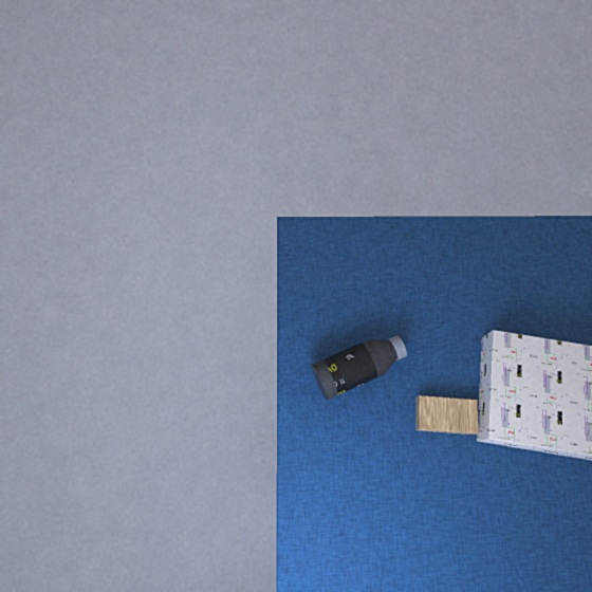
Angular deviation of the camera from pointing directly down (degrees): 19
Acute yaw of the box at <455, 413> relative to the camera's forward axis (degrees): 88
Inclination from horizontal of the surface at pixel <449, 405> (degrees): 0
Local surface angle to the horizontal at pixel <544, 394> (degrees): 0
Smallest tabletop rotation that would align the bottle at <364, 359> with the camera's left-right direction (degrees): 24
